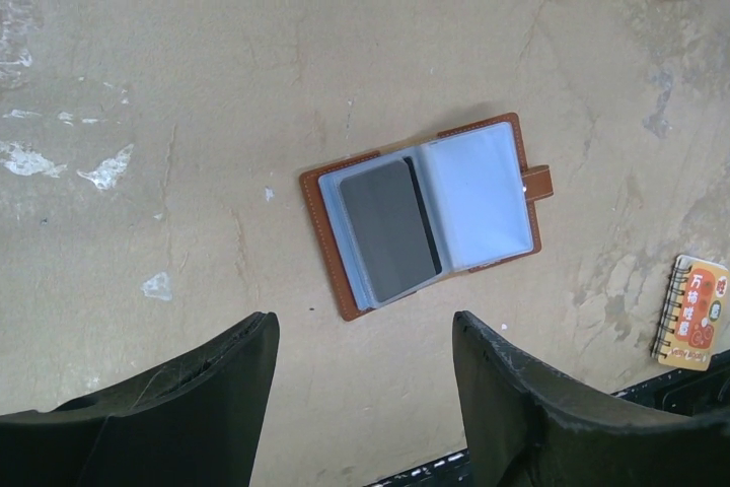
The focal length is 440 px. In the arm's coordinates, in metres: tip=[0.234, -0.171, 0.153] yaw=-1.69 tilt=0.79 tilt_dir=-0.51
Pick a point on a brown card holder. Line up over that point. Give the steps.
Brown card holder: at (422, 217)
Where the gripper would land: (293, 262)
Offset right in the picture ≈ 0.086 m
Offset up in the picture ≈ 0.028 m
Picture right, in the arm's axes = (cos(yaw), sin(yaw)) = (cos(-1.69), sin(-1.69)) = (-0.119, -0.993)
Picture up, in the arm's axes = (-sin(yaw), cos(yaw)) = (0.993, -0.119)
Move = offset right × picture right + offset up × picture up = 0.086 × (-0.119, -0.993) + 0.028 × (0.993, -0.119) = (0.018, -0.089) m
Target = tip + move = (0.234, -0.171) + (0.018, -0.089) = (0.252, -0.260) m
Distance to move = √(0.018² + (-0.089)²) = 0.091 m
Already lined up (within 0.02 m)? 0.091 ≥ 0.02, so no
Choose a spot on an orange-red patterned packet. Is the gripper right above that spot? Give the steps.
Orange-red patterned packet: at (696, 308)
Where the gripper would land: (293, 262)
Offset right in the picture ≈ 0.387 m
Offset up in the picture ≈ -0.064 m
Picture right, in the arm's axes = (cos(yaw), sin(yaw)) = (cos(-1.69), sin(-1.69)) = (-0.119, -0.993)
Picture up, in the arm's axes = (-sin(yaw), cos(yaw)) = (0.993, -0.119)
Move = offset right × picture right + offset up × picture up = 0.387 × (-0.119, -0.993) + (-0.064) × (0.993, -0.119) = (-0.110, -0.377) m
Target = tip + move = (0.234, -0.171) + (-0.110, -0.377) = (0.124, -0.548) m
Distance to move = √((-0.110)² + (-0.377)²) = 0.393 m
Lined up (within 0.02 m)? 0.393 ≥ 0.02, so no
